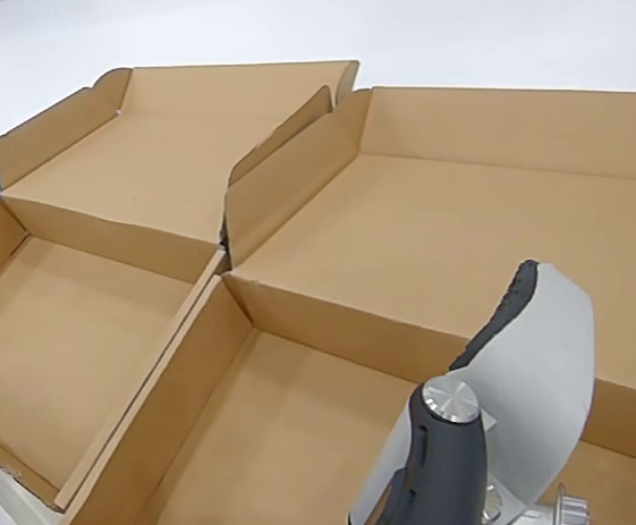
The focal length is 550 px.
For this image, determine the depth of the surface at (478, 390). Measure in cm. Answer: Maybe 8.8 centimetres.
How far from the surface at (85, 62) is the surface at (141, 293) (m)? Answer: About 2.167 metres apart.
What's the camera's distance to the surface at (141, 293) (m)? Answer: Approximately 0.495 metres.
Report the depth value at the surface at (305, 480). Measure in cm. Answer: The camera is 36.2 centimetres from the surface at (305, 480).
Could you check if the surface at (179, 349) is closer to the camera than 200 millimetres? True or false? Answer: False
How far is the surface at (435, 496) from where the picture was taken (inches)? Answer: It's about 3.0 inches away.
